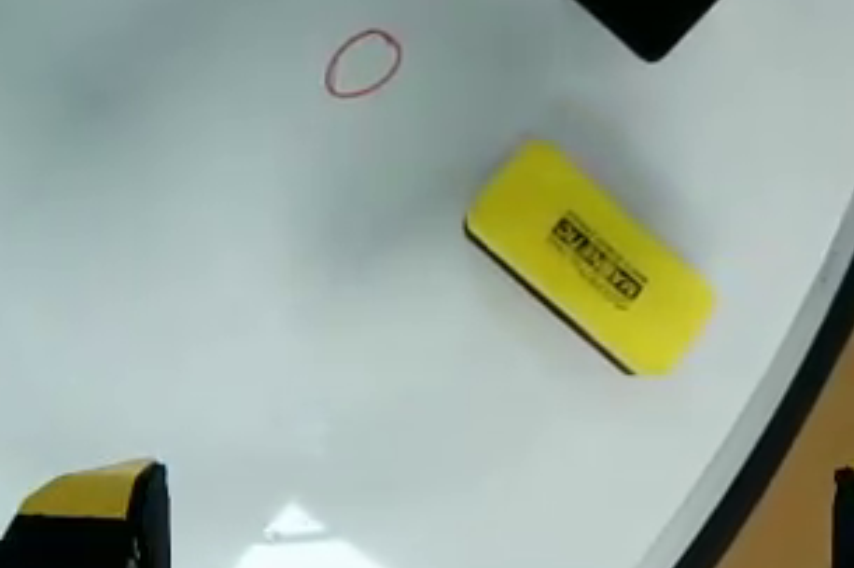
Operator: width check, the yellow eraser @ x=553, y=228 vs 80 mm: is it wider
A) Yes B) No
Robot: B
Operator: Along its longest axis, how long is the yellow eraser @ x=553, y=228?
A) 29 mm B) 109 mm C) 70 mm D) 45 mm
Robot: B
